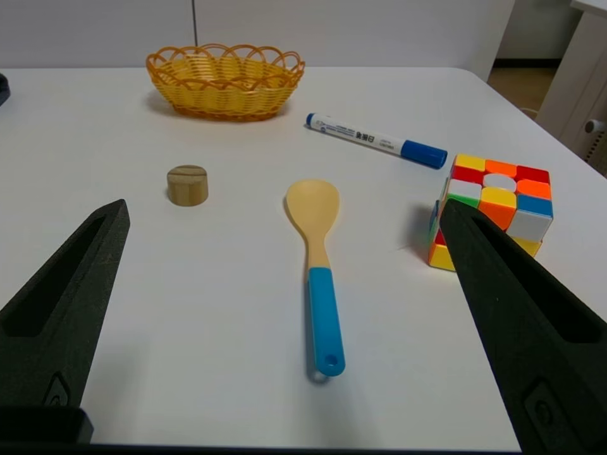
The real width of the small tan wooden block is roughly 1.2 inches.
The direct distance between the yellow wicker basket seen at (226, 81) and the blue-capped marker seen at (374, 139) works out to 7.6 inches.
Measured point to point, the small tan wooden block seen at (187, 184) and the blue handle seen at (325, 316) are 6.1 inches apart.
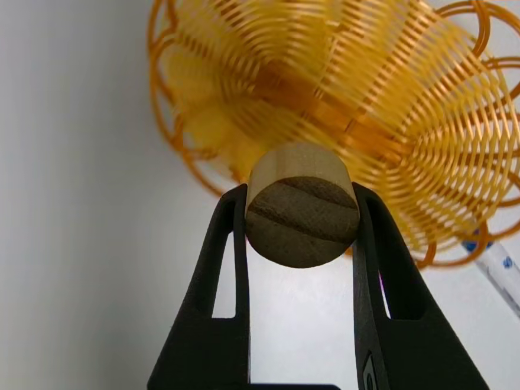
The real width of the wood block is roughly 1.1 inches.
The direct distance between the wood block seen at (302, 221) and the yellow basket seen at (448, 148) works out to 4.6 inches.
